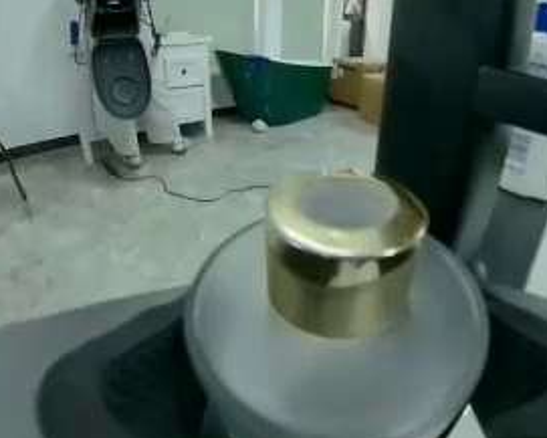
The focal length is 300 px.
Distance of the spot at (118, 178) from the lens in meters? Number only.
1.81
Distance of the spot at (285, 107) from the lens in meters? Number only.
2.51
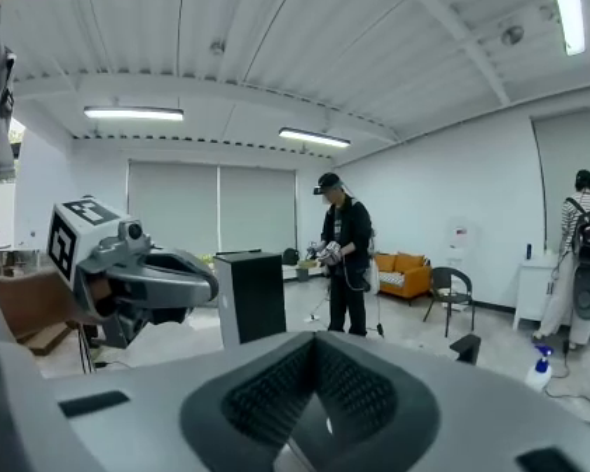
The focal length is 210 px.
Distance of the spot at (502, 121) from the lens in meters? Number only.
1.72
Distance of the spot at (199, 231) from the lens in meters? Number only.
3.86
